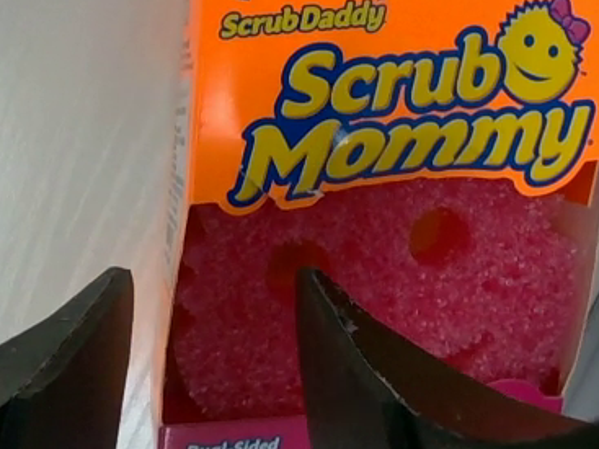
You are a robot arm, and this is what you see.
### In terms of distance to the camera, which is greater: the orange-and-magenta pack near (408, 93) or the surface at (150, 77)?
surface at (150, 77)

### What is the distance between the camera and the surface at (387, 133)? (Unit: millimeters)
138

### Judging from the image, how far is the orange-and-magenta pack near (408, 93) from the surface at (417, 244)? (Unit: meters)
0.034

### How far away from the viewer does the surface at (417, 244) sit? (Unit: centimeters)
14.8

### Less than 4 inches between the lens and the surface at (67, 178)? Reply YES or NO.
NO

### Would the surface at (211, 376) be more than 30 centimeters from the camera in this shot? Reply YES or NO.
NO

